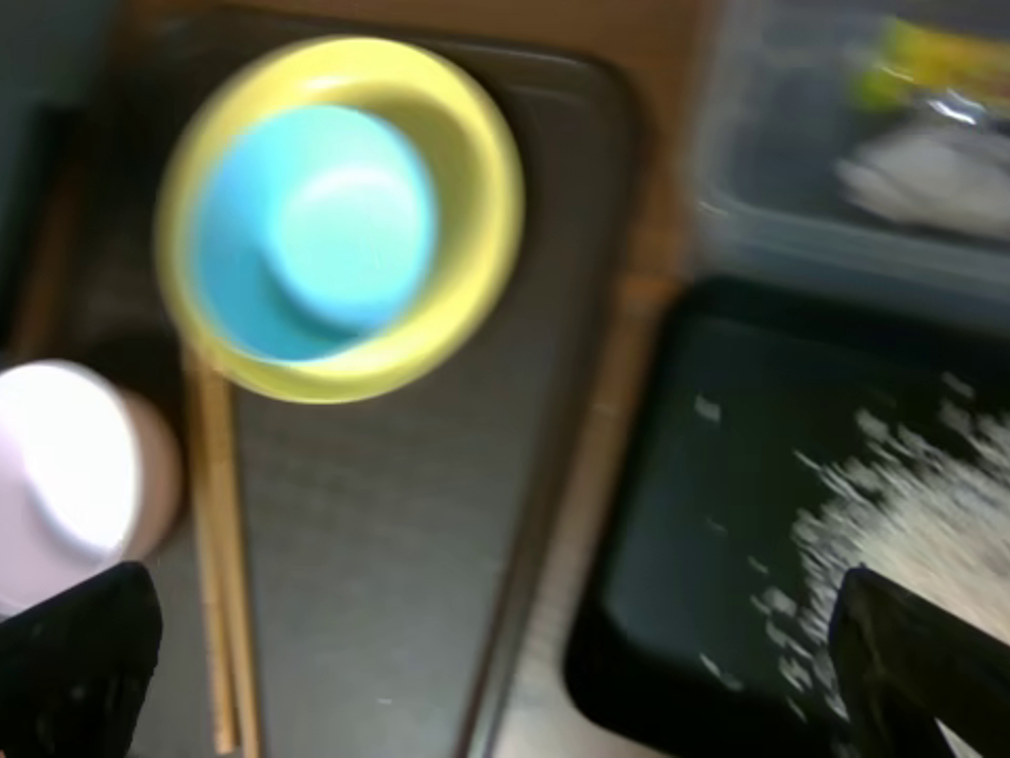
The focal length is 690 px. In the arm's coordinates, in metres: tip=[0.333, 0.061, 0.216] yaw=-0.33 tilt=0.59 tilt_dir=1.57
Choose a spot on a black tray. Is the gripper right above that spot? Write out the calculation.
Black tray: at (794, 358)
Spot straight below the gripper: (594, 514)
Error right in the picture ≈ 0.088 m
Error up in the picture ≈ 0.069 m
Picture right, in the arm's axes = (cos(yaw), sin(yaw)) = (cos(-0.33), sin(-0.33)) = (0.946, -0.324)
Picture up, in the arm's axes = (-sin(yaw), cos(yaw)) = (0.324, 0.946)
Move = error right × picture right + error up × picture up = 0.088 × (0.946, -0.324) + 0.069 × (0.324, 0.946) = (0.106, 0.037) m
New position = tip + move = (0.333, 0.061) + (0.106, 0.037) = (0.439, 0.098) m
Distance to move = √(0.106² + 0.037²) = 0.112 m
Lined up (within 0.02 m)? 0.112 ≥ 0.02, so no
